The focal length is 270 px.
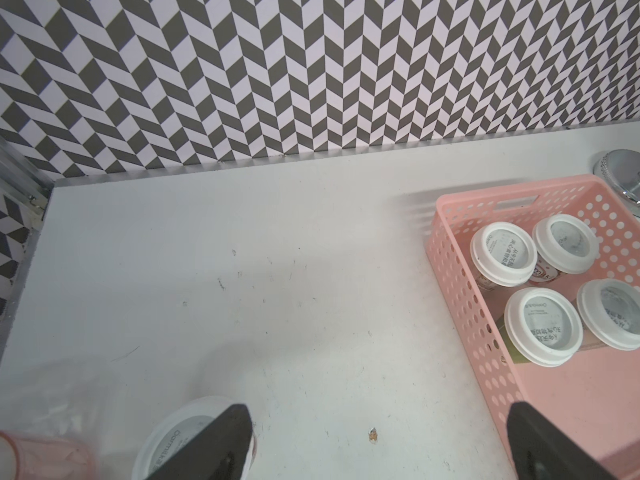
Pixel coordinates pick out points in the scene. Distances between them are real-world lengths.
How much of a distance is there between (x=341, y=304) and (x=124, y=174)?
14.77 inches

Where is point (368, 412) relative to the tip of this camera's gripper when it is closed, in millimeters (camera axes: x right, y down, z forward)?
(35, 110, 172)

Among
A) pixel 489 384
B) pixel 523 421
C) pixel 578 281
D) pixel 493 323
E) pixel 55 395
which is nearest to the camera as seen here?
pixel 523 421

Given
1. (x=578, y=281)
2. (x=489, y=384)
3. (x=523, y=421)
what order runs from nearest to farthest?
1. (x=523, y=421)
2. (x=489, y=384)
3. (x=578, y=281)

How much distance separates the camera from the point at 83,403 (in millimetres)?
286

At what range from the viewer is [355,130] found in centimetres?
46.4

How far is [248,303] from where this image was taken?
0.333m

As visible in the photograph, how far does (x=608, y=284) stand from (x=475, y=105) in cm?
34.4

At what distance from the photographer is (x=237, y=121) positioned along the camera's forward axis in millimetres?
427

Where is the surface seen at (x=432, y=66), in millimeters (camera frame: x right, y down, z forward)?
(173, -246, 398)

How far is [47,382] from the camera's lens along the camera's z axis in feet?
0.982

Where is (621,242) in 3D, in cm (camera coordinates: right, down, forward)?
(40.3, 0.1, 29.8)

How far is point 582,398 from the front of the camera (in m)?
0.251

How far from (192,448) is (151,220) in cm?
38.2

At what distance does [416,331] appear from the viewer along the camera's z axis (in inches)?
11.87

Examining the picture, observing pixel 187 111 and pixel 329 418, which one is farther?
pixel 187 111

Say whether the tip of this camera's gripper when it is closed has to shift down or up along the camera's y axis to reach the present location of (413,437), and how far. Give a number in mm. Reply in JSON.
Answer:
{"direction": "down", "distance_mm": 130}

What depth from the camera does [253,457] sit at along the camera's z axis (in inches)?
9.50

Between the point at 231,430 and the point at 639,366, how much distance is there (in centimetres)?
46.5

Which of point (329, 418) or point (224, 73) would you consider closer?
point (329, 418)

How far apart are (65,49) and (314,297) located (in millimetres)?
359

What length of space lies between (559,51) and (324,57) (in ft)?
1.292

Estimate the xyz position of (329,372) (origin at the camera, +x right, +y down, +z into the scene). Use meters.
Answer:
(0.013, 0.135, 0.285)

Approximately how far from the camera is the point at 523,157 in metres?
0.459

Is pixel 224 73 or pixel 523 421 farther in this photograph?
pixel 224 73

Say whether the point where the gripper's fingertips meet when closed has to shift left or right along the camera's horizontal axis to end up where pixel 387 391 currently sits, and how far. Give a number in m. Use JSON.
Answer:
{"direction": "right", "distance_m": 0.056}

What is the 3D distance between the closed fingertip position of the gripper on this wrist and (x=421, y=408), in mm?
221
